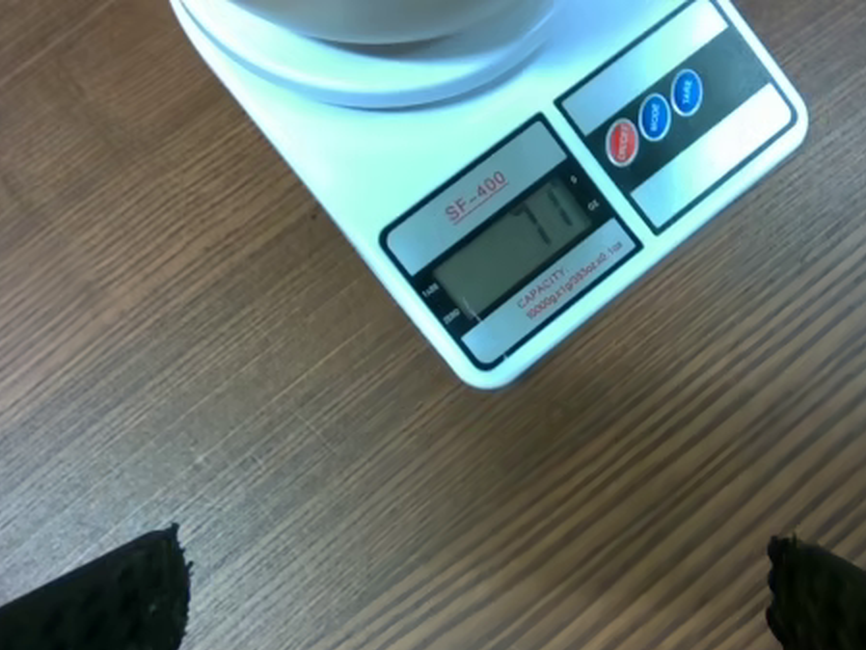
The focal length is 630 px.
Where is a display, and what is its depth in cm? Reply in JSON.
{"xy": [512, 251], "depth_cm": 20.0}
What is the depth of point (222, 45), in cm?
19.1
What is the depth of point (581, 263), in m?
0.203
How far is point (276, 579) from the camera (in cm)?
20.5
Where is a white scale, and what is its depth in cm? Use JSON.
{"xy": [512, 193], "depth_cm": 20.1}
